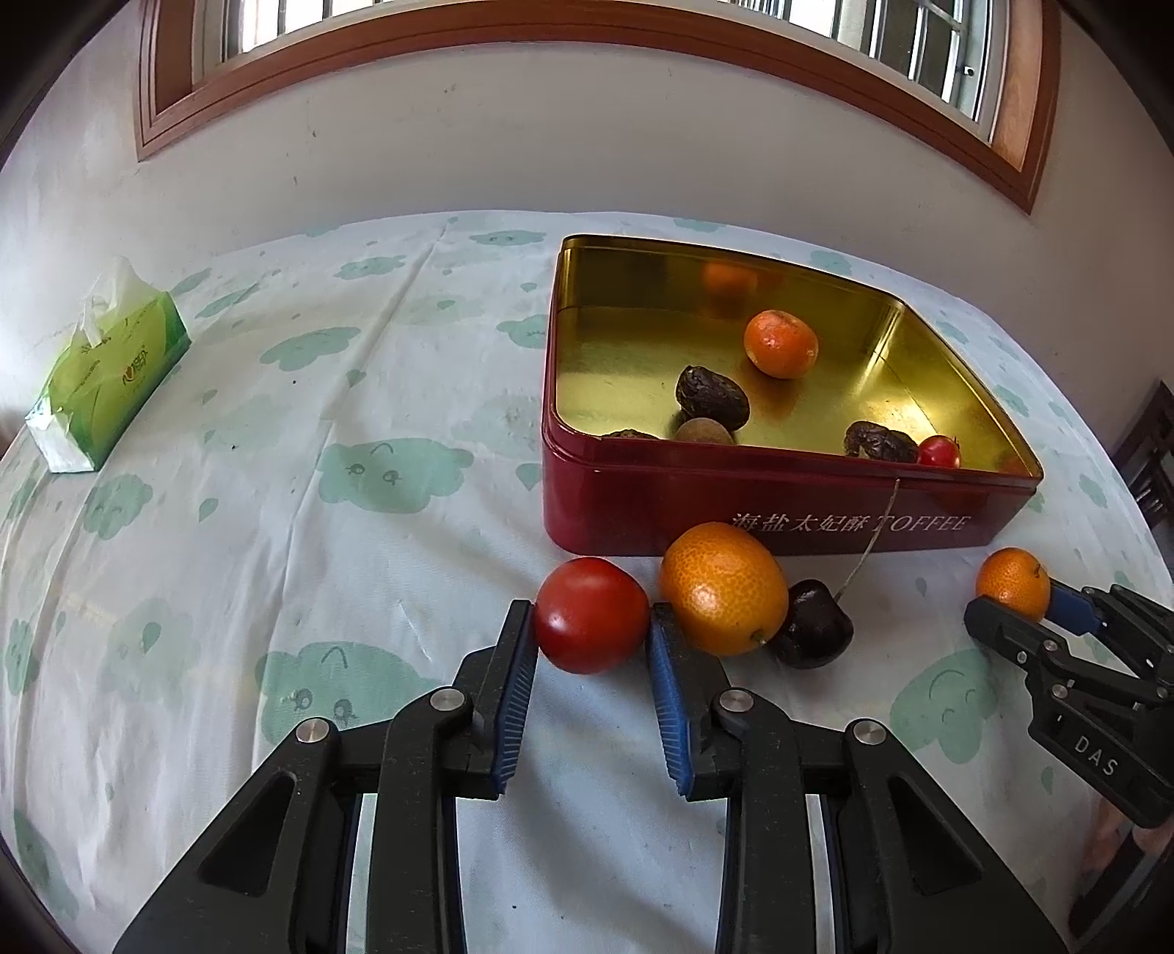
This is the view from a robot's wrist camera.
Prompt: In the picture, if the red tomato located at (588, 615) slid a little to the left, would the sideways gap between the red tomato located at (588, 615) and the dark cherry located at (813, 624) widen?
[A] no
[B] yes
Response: [B]

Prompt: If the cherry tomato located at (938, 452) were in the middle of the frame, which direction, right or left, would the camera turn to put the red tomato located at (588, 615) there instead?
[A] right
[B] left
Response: [B]

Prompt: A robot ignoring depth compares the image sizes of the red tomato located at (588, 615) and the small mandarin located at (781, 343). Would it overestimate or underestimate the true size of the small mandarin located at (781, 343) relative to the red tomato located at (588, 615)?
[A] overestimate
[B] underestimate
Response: [B]

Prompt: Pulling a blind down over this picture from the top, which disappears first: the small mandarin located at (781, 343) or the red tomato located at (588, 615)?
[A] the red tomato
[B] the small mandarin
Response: [B]

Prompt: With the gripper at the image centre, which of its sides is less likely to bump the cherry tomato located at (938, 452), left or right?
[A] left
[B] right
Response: [A]

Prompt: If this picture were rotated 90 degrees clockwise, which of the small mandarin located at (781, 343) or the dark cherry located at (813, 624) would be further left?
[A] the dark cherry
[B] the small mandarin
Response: [A]

